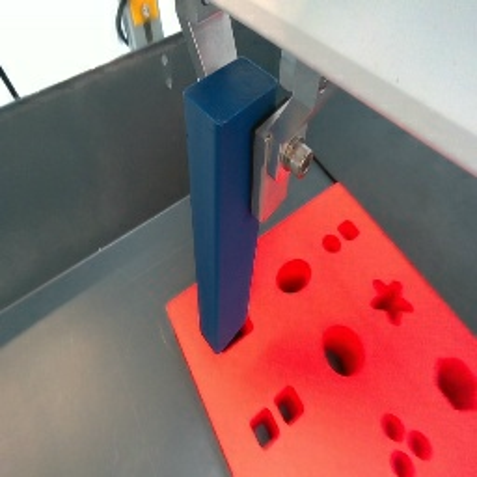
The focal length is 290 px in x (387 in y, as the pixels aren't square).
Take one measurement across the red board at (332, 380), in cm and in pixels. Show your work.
Actual size: about 23.2 cm
Edge pixels: (225, 457), (444, 301)
Size in the image = sqrt((444 - 225)^2 + (457 - 301)^2) = 269 px
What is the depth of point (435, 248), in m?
0.333
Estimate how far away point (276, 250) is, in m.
0.308
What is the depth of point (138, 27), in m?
0.346
